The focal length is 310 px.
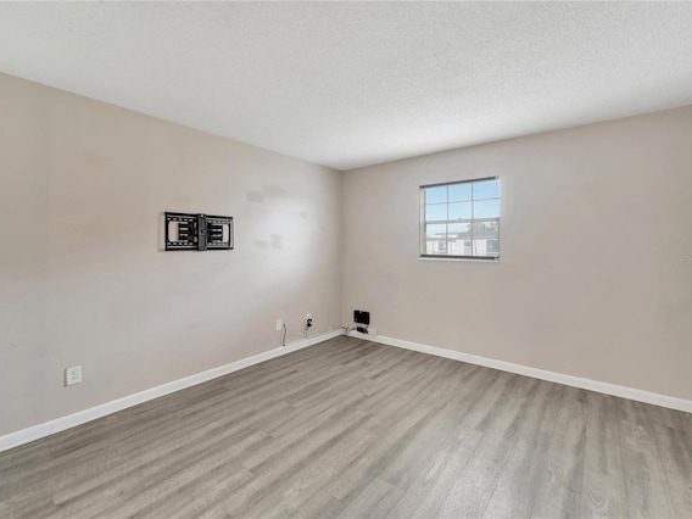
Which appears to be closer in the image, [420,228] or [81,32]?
[81,32]

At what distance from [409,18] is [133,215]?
2557mm

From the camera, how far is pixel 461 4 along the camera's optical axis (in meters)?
1.52

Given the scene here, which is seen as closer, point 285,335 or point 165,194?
point 165,194

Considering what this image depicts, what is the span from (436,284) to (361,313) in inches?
50.0

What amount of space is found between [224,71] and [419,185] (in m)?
2.72

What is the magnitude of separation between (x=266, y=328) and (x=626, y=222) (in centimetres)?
380

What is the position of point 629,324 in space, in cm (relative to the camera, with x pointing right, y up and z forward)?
(253, -59, 284)

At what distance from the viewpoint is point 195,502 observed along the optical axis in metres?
1.61

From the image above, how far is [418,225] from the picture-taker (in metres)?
4.13

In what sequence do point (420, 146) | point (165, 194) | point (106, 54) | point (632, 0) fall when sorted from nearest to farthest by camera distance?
point (632, 0)
point (106, 54)
point (165, 194)
point (420, 146)

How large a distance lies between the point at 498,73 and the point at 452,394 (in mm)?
2620

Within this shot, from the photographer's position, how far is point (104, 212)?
8.13ft

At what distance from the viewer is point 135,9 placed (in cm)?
152

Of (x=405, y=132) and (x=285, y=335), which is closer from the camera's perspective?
(x=405, y=132)

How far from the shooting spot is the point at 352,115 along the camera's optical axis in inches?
109

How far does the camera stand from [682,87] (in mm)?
2323

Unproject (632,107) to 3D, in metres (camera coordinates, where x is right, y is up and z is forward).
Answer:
(2.40, 1.27, 2.65)

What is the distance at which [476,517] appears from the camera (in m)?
1.56

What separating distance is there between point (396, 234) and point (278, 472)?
315cm

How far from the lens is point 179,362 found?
9.67ft

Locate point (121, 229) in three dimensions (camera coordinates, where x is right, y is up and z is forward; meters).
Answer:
(-1.90, 0.25, 2.57)

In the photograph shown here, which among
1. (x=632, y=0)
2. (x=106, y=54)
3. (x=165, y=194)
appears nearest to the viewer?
(x=632, y=0)
